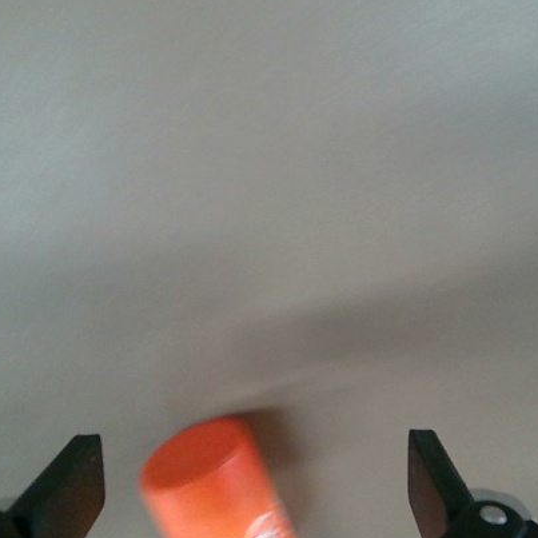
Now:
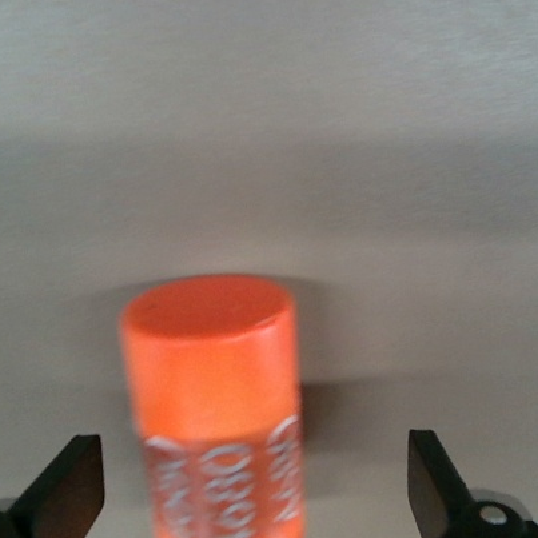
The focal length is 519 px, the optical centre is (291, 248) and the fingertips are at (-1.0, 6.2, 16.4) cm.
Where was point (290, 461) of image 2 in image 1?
out of view
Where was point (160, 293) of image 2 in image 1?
[162, 452]
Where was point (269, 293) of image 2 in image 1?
[227, 434]
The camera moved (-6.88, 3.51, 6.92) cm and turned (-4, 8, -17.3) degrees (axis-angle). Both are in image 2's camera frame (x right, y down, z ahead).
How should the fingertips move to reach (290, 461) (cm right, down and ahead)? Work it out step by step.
Match in image 1: out of view, so can't triangulate
Estimated depth ~ 14.5 cm
Right of the camera = (x - centre x) * depth / focal length = (290 - 291) * 14.5 / 519 = 0.0 cm
Down from the camera = (y - centre y) * depth / focal length = (461 - 248) * 14.5 / 519 = 6.0 cm
Offset = (right, down, depth) - fingertips = (0.0, 6.0, 14.5) - (-1.0, 6.2, 16.4) = (1.0, -0.2, -1.9) cm
Is that point where the fingertips would close? yes
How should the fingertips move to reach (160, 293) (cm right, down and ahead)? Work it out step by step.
Match in image 1: (162, 452)
Lens distortion: small
Corrected for the turn = (162, 452) rotated by (4, -8, 17.3) degrees = (34, 362)
Disparity in x = 34 - 160 = -126 px
Pixels from centre = 34 - 291 = -257 px
Depth = (focal length * move right - pixels from centre * move ahead) / disparity = (519 * (-6.88) - (-257) * 6.92) / (-126) = (-3570.72 - (-1778.44)) / (-126) = -1792.28 / (-126) = 14.2 cm
Right of the camera = (x - centre x) * depth / focal length = (160 - 291) * 14.2 / 519 = -3.6 cm
Down from the camera = (y - centre y) * depth / focal length = (293 - 248) * 14.2 / 519 = 1.2 cm
Offset = (right, down, depth) - fingertips = (-3.6, 1.2, 14.2) - (-1.0, 6.2, 16.4) = (-2.6, -5.0, -2.2) cm
Is that point where the fingertips would close? no
